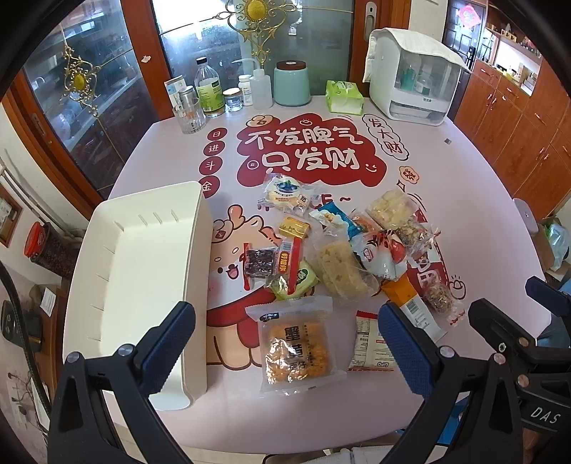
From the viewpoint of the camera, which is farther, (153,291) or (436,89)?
(436,89)

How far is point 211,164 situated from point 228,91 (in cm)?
28.7

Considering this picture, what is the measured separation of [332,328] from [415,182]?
34.8cm

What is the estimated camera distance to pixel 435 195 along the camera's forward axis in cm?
37.9

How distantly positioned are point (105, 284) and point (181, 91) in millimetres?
548

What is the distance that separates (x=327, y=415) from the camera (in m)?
0.215

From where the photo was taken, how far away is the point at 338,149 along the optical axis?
44.8 centimetres

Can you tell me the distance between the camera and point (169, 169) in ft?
1.475

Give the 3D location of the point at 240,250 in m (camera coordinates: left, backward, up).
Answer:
(0.068, -0.338, -0.012)

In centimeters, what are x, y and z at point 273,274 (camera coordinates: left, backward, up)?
(1.4, -29.2, -4.3)

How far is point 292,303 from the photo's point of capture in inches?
10.25

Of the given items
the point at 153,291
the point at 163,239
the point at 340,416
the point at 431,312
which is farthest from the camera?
the point at 163,239

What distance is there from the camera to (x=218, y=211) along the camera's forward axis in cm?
37.8

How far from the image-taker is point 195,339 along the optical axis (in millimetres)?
228

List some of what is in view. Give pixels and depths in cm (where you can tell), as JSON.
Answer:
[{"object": "tissue pack", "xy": [342, 96], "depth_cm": 48.8}, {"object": "empty white tray", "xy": [142, 285], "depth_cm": 31.0}, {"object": "white appliance", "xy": [414, 74], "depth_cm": 38.9}, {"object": "glass", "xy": [191, 116]}, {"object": "orange egg-yolk pastry pack", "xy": [298, 347], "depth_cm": 22.5}, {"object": "white biscuit pack", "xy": [367, 344], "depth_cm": 24.6}]

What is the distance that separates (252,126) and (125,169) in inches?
14.94

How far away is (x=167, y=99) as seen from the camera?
1.753ft

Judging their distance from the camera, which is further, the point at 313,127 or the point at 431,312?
the point at 313,127
